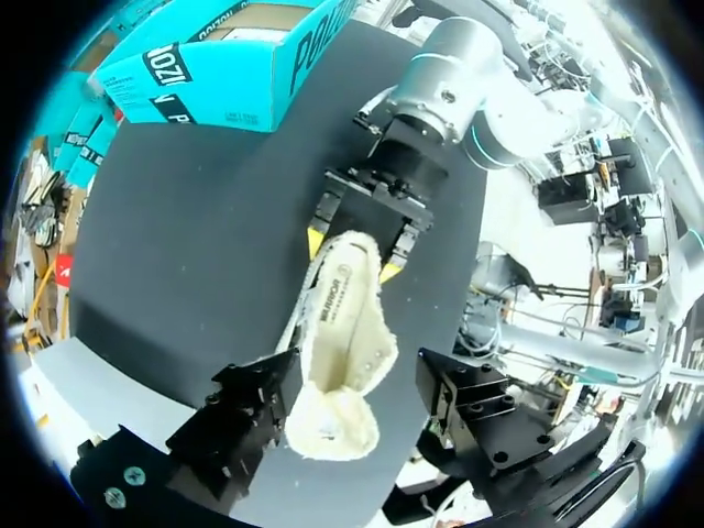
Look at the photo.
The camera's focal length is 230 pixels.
Input: Where along the depth axis is the spot at pixel (178, 155), counting from the camera? (Unit: inches) Digits only.
Output: 8.5
Input: Depth of the spot at pixel (239, 410) from the viewer? (Unit: inches) Digits only.
Output: 2.4
Input: Which is nearer to the camera, would you say: the spot at pixel (374, 294) or the spot at pixel (377, 415)?
Output: spot at pixel (374, 294)
Input: So how far away from us is the spot at pixel (334, 75) in this picture? (Unit: inches) Digits only.
Output: 11.2
Input: What's the range from the camera to the spot at pixel (446, 420)? (Unit: inches) Digits only.
Output: 2.8
Input: depth of the spot at pixel (531, 289)
(Unit: inches) Digits only.
Output: 34.1
